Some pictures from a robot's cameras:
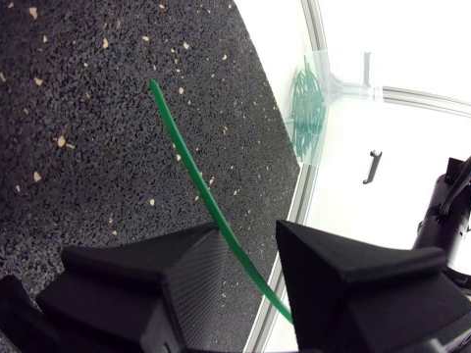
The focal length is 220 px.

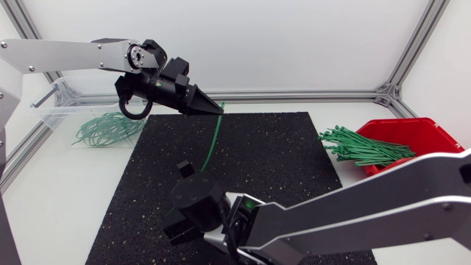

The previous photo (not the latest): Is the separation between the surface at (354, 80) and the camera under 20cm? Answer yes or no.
No.
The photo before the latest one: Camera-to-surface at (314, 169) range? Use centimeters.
Looks like 57cm.
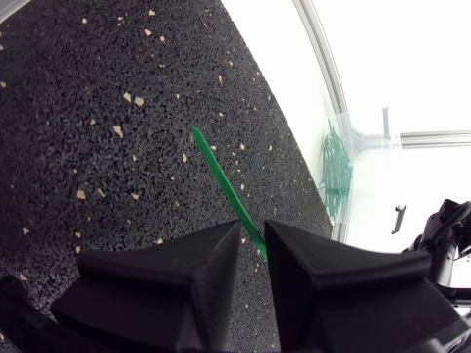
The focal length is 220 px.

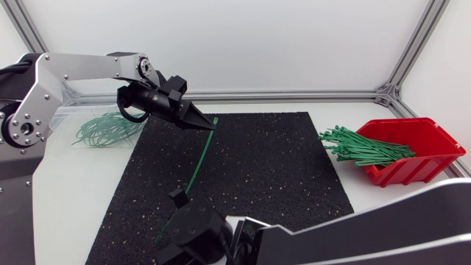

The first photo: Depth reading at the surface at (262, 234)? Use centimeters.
Estimated at 35cm.
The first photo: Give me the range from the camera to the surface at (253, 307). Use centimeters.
Depth: 38cm.
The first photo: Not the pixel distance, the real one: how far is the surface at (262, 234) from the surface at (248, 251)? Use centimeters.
About 5cm, straight-line.
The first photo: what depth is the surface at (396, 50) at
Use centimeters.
Roughly 44cm from the viewpoint.
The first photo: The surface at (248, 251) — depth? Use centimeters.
Depth: 31cm.
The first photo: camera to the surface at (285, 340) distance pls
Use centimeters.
Around 45cm.
